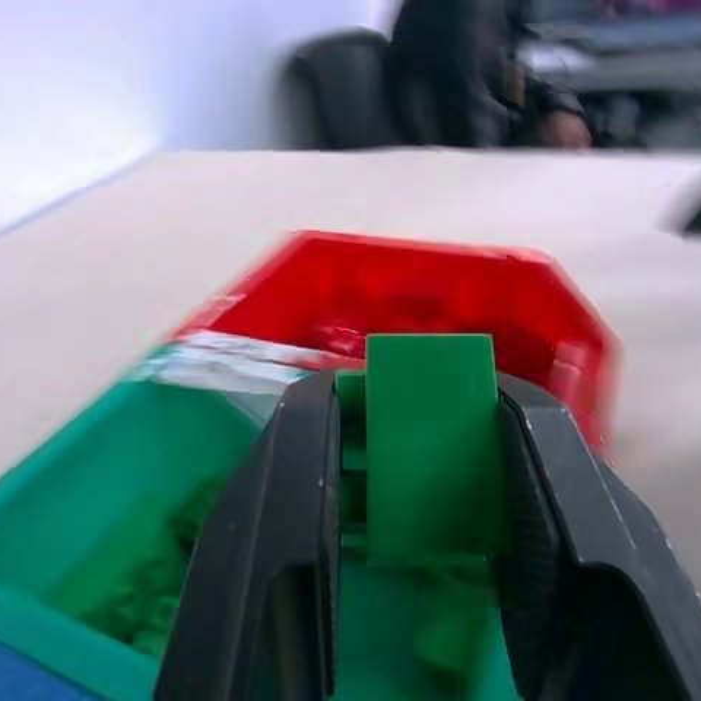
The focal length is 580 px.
(1) how big is the green block seen at (435, 511) lengthwise
Measure in metres.
Solution: 0.032m
(2) I need the width of the green block seen at (435, 511). Measure in metres.
Solution: 0.018m
(3) Tell me the distance between the red bin seen at (335, 288) and the green block seen at (435, 511). Measure in metres.
Solution: 0.259m
(4) Along the viewing direction, how far away is the red bin seen at (335, 288)? Measure in metres.
Solution: 0.329m
